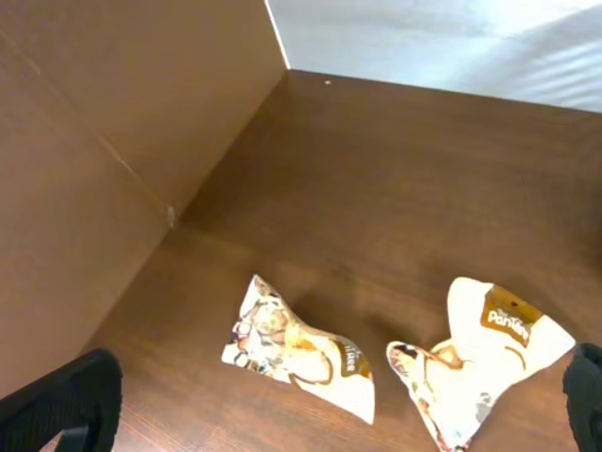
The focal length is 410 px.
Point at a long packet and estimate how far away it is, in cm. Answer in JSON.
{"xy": [281, 349], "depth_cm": 49.3}
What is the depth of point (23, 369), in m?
0.523
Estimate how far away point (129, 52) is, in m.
0.548
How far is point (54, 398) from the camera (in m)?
0.074
